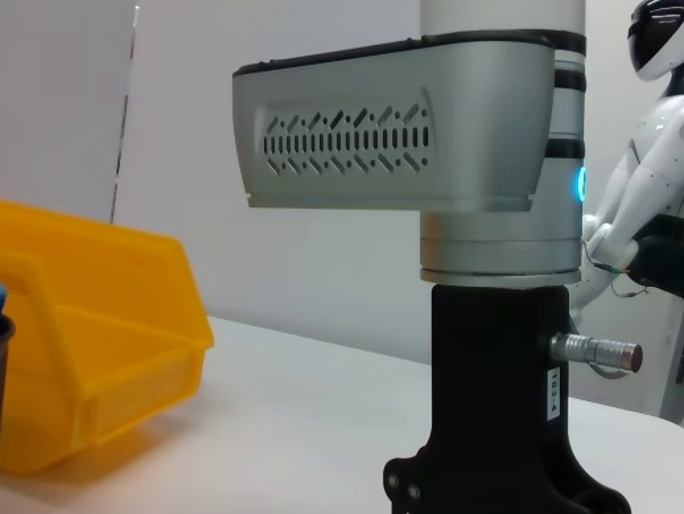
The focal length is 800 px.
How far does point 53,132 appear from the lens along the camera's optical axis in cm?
73.5

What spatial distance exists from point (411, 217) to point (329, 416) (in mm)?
273

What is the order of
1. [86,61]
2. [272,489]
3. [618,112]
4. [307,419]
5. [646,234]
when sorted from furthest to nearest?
1. [618,112]
2. [646,234]
3. [86,61]
4. [307,419]
5. [272,489]

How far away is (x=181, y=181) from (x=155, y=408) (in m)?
0.415

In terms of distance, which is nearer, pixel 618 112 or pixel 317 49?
pixel 317 49

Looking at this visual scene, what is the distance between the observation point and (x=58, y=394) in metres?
0.397

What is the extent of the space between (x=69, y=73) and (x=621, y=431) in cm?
58.1

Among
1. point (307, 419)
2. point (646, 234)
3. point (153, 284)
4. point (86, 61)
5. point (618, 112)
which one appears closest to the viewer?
point (153, 284)

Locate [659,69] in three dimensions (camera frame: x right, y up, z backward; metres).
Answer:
(0.747, 0.441, -1.914)

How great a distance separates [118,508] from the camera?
415mm

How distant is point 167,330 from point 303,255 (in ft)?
1.050

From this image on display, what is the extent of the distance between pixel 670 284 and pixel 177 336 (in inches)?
62.25

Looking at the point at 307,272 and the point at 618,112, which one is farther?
the point at 618,112

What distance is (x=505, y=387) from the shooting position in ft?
0.796

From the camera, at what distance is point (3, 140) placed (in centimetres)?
67.0

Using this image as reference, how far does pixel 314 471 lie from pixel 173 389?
3.98 inches

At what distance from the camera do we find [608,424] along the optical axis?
0.693 meters

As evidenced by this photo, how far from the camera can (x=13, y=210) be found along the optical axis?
551 millimetres

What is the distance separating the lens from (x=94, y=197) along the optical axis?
2.707 feet

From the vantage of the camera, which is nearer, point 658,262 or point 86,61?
point 86,61

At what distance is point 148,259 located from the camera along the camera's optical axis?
1.711 ft

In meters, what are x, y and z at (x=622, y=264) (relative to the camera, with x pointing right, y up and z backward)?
(0.625, -0.018, -1.801)

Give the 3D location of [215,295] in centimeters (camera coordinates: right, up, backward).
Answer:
(-13.4, -4.1, -85.3)
